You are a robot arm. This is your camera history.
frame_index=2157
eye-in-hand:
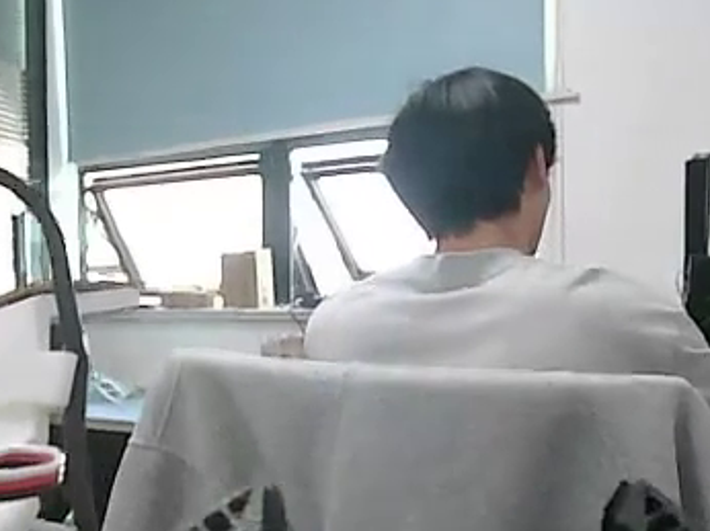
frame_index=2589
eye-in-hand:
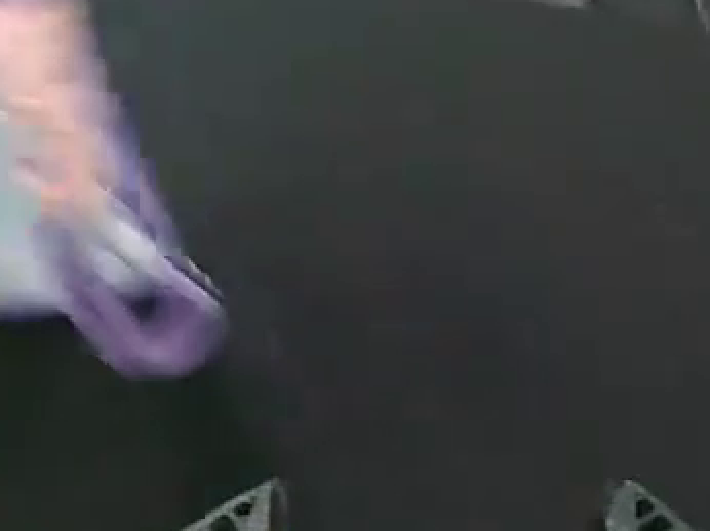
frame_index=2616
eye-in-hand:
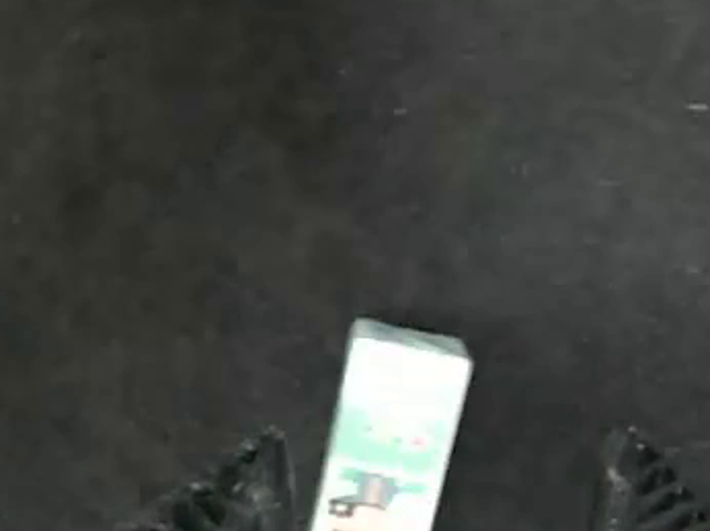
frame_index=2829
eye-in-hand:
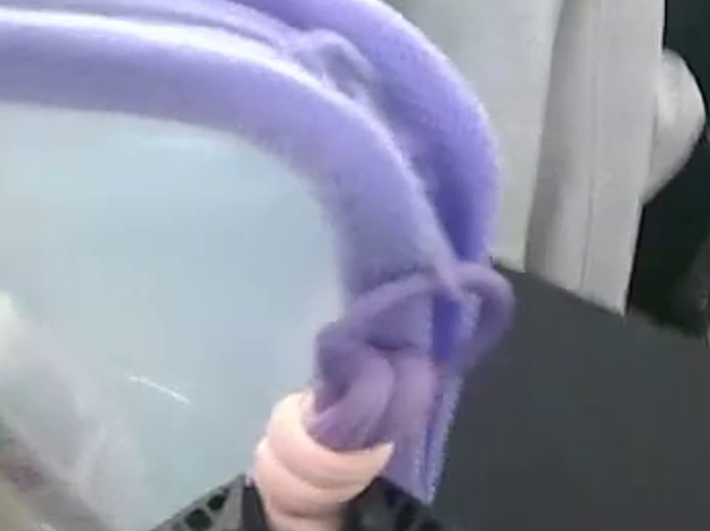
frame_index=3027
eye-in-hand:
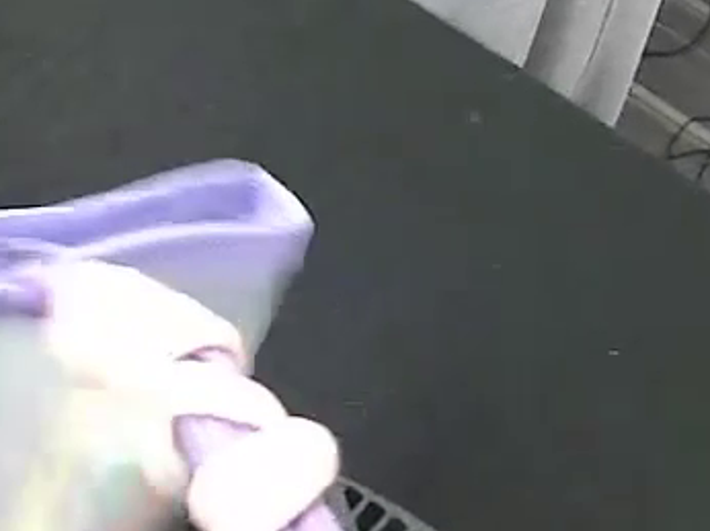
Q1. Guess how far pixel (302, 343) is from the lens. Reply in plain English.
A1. 1.3 ft from the camera.

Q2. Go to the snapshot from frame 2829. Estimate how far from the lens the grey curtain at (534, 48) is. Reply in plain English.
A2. It's 1.7 ft away.

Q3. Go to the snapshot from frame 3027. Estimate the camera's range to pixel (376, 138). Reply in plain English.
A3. Around 1.4 ft.

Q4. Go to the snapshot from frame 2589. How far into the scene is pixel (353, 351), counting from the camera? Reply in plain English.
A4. Around 0.9 ft.

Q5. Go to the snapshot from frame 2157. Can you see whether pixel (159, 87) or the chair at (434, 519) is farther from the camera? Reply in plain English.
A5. pixel (159, 87)

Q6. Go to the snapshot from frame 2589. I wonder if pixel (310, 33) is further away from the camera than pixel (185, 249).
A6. Yes

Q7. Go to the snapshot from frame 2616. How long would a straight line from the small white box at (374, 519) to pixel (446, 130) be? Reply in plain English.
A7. Best guess: 0.2 ft.

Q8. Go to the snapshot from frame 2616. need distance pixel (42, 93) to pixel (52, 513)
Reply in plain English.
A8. It's about 0.2 ft.

